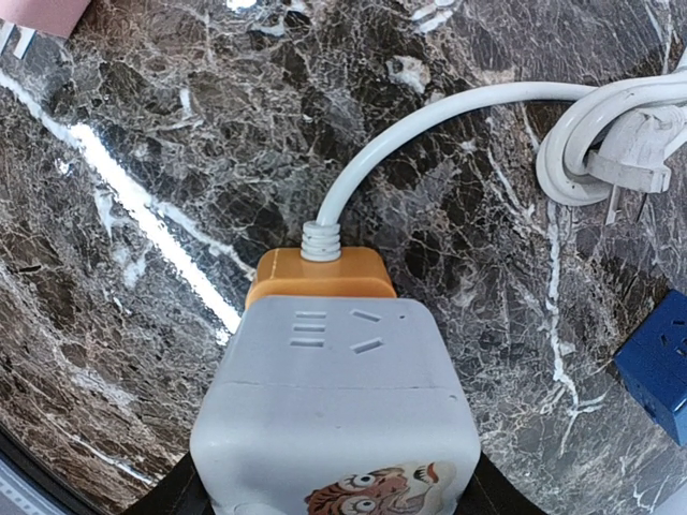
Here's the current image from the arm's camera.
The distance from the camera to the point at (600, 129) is 102 mm.
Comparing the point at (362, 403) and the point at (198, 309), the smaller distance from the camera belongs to the point at (362, 403).
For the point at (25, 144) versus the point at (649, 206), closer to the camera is the point at (25, 144).
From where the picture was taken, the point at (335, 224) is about 125 mm away.
